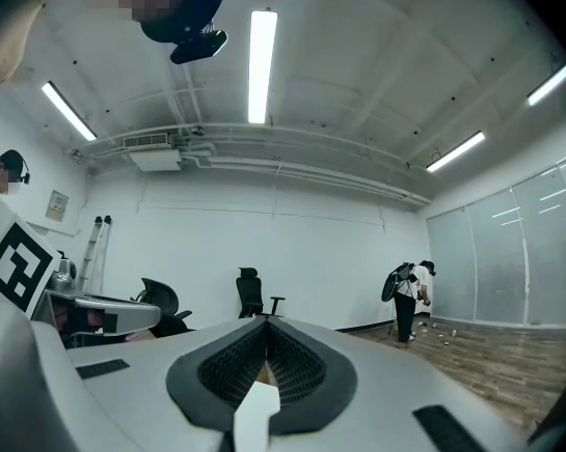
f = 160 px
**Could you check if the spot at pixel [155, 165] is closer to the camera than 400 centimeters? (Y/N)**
Y

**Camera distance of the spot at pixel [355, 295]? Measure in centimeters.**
269.8 centimeters

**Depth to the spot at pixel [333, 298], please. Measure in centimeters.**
259.6 centimeters

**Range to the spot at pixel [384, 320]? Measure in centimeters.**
269.0 centimeters

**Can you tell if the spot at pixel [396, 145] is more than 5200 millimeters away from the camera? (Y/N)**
N

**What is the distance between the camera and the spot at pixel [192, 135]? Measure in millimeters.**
2142 millimeters

